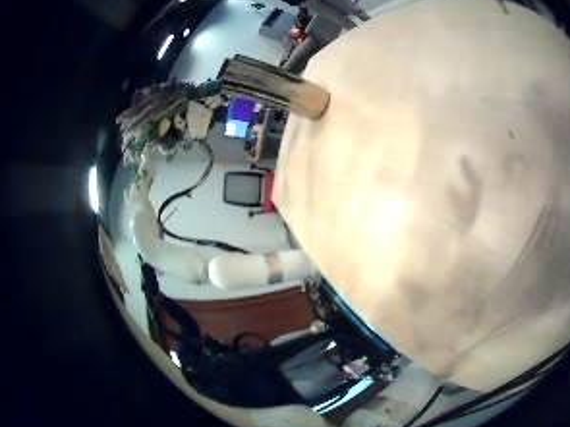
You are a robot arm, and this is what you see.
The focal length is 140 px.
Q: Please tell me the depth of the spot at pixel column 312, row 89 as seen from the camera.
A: 0.297 m
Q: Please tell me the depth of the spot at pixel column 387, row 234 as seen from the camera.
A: 0.181 m
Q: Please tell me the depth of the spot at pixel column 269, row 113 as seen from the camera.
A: 1.189 m
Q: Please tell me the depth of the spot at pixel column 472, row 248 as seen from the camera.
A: 0.066 m
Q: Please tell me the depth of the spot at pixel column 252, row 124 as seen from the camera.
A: 1.955 m
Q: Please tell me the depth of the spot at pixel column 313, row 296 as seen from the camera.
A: 0.501 m
